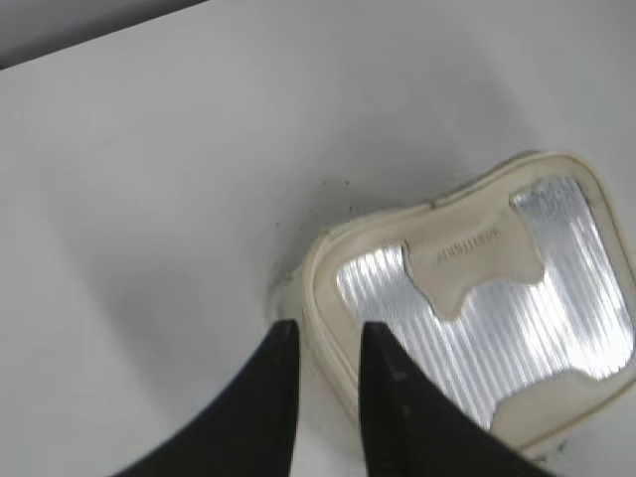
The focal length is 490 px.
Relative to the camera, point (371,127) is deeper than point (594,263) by 13.8 cm.
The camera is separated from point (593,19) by 49.9 cm.
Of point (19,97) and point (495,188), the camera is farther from point (19,97).
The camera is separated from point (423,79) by 44.4 cm.
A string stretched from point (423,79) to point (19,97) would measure 33.1 cm.
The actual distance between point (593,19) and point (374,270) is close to 42.0 cm.
